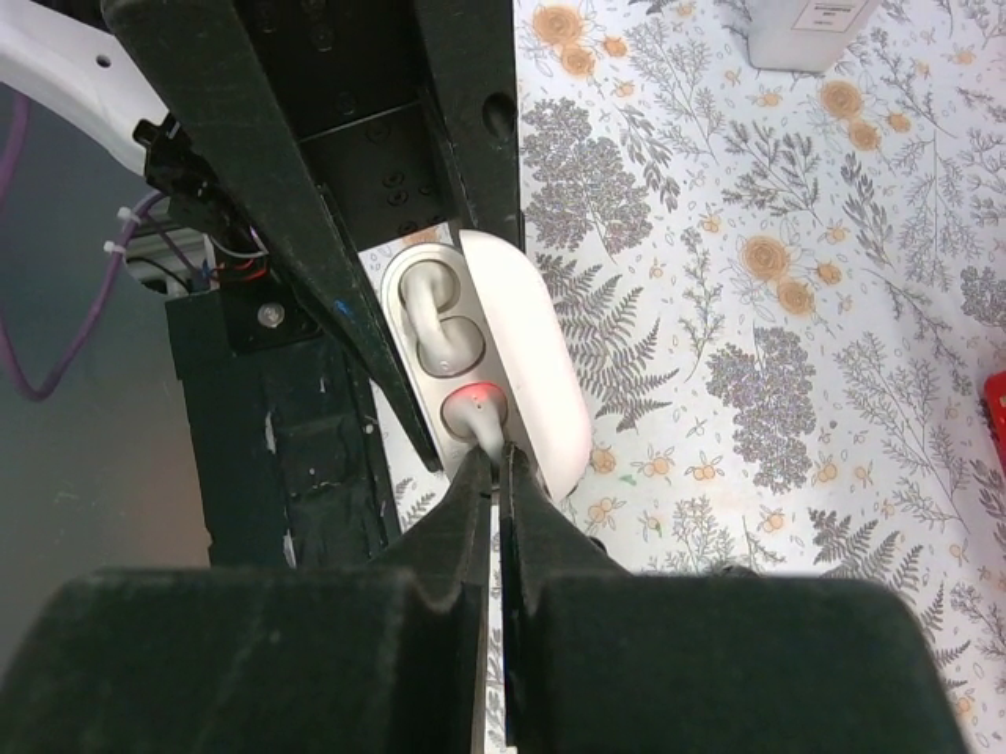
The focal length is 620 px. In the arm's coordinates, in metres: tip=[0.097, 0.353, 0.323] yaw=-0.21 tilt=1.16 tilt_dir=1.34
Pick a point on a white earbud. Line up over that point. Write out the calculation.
White earbud: pixel (473, 412)
Going straight down, the gripper lands at: (478, 531)
Gap right in the image ~ -0.006 m
Gap up in the image ~ 0.011 m
Image right, in the arm's axes = (cos(yaw), sin(yaw)) = (cos(-0.21), sin(-0.21)) = (0.978, -0.208)
Image up, in the arm's axes = (-sin(yaw), cos(yaw)) = (0.208, 0.978)
Move = gap right * image right + gap up * image up = -0.006 * (0.978, -0.208) + 0.011 * (0.208, 0.978) = (-0.004, 0.012) m
Goal = tip + move = (0.097, 0.353) + (-0.004, 0.012) = (0.093, 0.365) m
Length of the move = sqrt((-0.004)**2 + 0.012**2) = 0.013 m
Lined up before moving (within 0.02 m)? 0.013 < 0.02, so yes
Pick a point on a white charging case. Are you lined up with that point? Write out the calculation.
White charging case: pixel (505, 297)
Going straight down, the gripper lands at: (478, 531)
Gap right in the image ~ 0.000 m
Gap up in the image ~ 0.031 m
Image right, in the arm's axes = (cos(yaw), sin(yaw)) = (cos(-0.21), sin(-0.21)) = (0.978, -0.208)
Image up, in the arm's axes = (-sin(yaw), cos(yaw)) = (0.208, 0.978)
Move = gap right * image right + gap up * image up = 0.000 * (0.978, -0.208) + 0.031 * (0.208, 0.978) = (0.006, 0.030) m
Goal = tip + move = (0.097, 0.353) + (0.006, 0.030) = (0.103, 0.383) m
Length of the move = sqrt(0.006**2 + 0.030**2) = 0.031 m
Lined up (within 0.02 m)? 0.031 >= 0.02, so no
